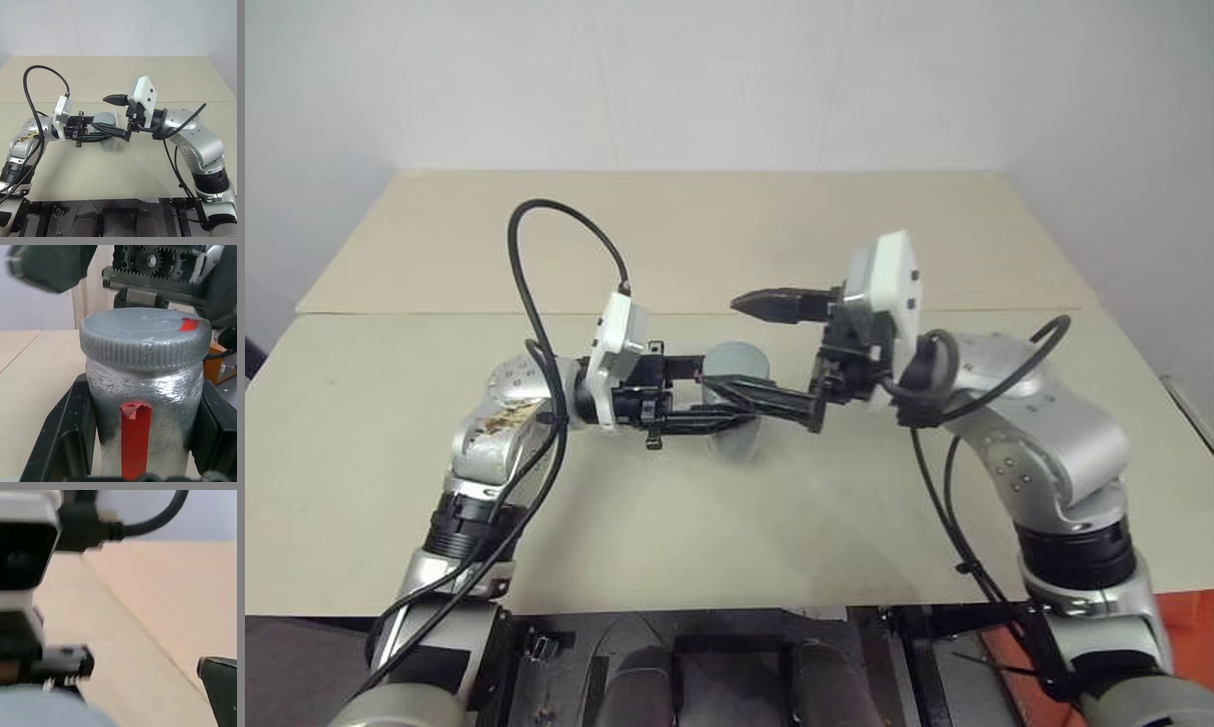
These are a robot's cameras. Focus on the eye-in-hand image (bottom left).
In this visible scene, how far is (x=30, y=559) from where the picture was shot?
147 millimetres

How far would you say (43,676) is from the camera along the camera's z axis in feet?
0.545

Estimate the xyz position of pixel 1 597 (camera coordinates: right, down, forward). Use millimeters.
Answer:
(-45, -4, 157)

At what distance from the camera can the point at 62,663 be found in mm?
169

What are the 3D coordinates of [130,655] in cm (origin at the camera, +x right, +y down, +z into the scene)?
(1.2, 5.3, 48.0)

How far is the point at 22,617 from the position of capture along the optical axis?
16.3 cm

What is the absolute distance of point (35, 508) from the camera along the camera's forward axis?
137mm

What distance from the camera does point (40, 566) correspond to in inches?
5.97

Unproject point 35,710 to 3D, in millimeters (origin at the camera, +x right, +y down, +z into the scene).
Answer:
(-22, 28, 111)

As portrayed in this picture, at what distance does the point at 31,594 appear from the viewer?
0.164 metres

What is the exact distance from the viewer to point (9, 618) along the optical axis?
0.160 metres

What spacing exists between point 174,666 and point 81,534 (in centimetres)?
33.7

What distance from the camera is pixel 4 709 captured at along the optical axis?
0.109m
